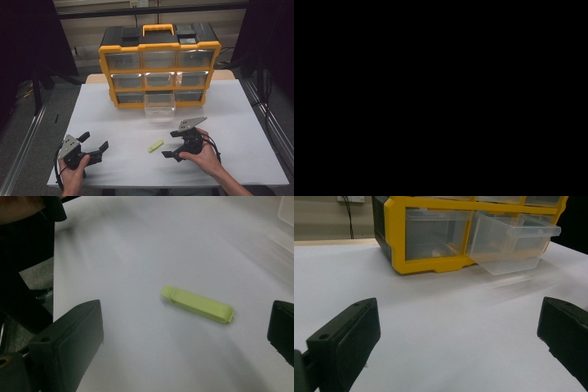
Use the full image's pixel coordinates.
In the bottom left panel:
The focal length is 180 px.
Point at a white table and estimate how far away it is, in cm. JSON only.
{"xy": [130, 249], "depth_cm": 24.1}
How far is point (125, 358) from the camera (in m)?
0.154
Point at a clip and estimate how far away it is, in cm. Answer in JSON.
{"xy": [197, 304], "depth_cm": 15.7}
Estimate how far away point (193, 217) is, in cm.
25.4
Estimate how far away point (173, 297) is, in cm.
16.7
